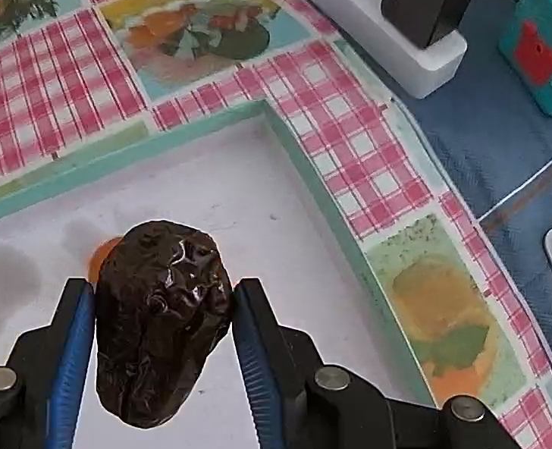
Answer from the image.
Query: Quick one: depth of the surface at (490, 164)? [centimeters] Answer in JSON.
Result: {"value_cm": 25.8}
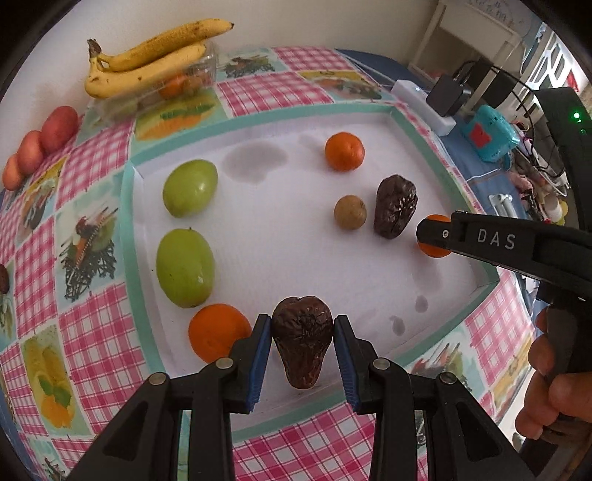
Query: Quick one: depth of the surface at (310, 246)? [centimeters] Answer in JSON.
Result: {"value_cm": 16.5}
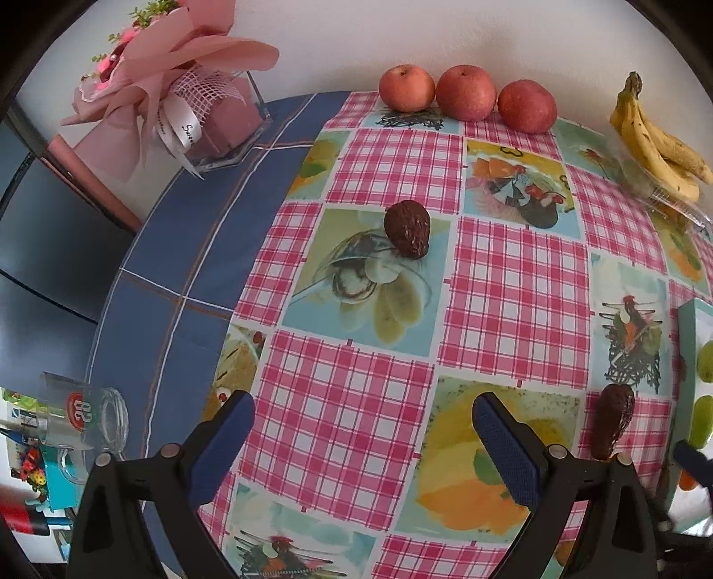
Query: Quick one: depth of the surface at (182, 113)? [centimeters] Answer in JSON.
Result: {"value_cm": 17.2}
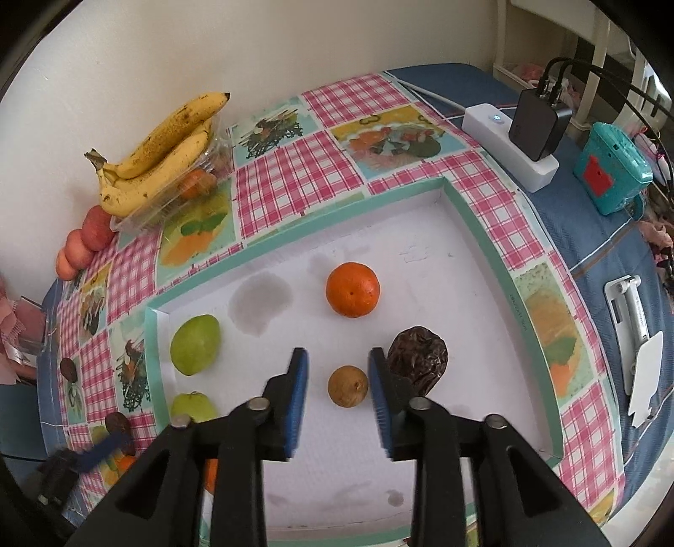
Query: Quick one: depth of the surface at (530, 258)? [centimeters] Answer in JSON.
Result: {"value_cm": 16.5}
